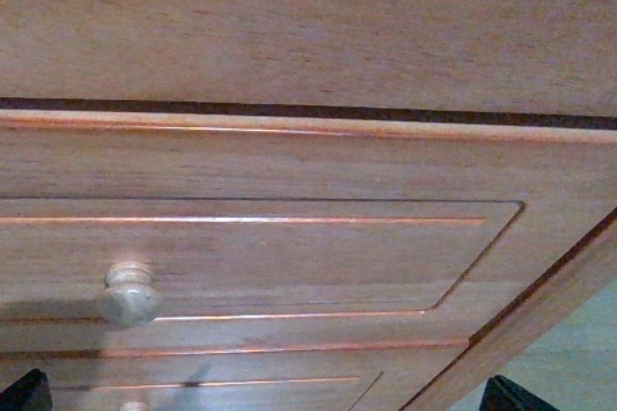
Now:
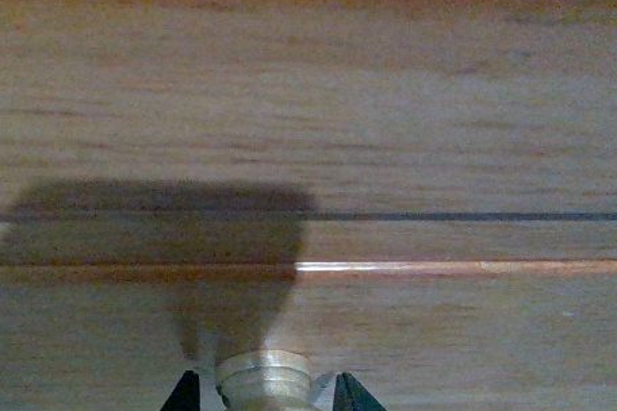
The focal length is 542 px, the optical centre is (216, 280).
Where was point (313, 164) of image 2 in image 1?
[132, 180]
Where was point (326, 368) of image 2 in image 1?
[159, 271]
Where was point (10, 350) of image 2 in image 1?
[5, 261]
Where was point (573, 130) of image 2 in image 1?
[226, 169]
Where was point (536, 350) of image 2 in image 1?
[265, 265]
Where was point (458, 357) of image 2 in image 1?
[227, 269]
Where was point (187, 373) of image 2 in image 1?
on the gripper
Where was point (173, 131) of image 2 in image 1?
[77, 168]
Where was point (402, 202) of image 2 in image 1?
[171, 194]
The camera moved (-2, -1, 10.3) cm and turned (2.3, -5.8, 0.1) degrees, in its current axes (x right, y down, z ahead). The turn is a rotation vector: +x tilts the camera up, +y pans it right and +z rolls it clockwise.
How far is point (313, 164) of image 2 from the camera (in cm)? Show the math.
In image 1: (132, 180)
Lens distortion: small
Corrected for the turn = (132, 180) rotated by (-2.3, 5.8, -0.1) degrees = (188, 203)
Shift in x = 188 − 313 = -125 px
Pixels from centre = 188 − 216 = -28 px
Depth = (focal length × move right − pixels from centre × move ahead) / shift = (542 × (-2) − (-28) × 10.3) / (-125) = (-1084 − (-288.4)) / (-125) = -795.6 / (-125) = 6.4 cm
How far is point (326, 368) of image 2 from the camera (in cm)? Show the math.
In image 1: (159, 271)
Lens distortion: small
Corrected for the turn = (159, 271) rotated by (-2.3, 5.8, -0.1) degrees = (214, 293)
Shift in x = 214 − 326 = -112 px
Pixels from centre = 214 − 216 = -2 px
Depth = (focal length × move right − pixels from centre × move ahead) / shift = (542 × (-2) − (-2) × 10.3) / (-112) = (-1084 − (-20.6)) / (-112) = -1063.4 / (-112) = 9.5 cm
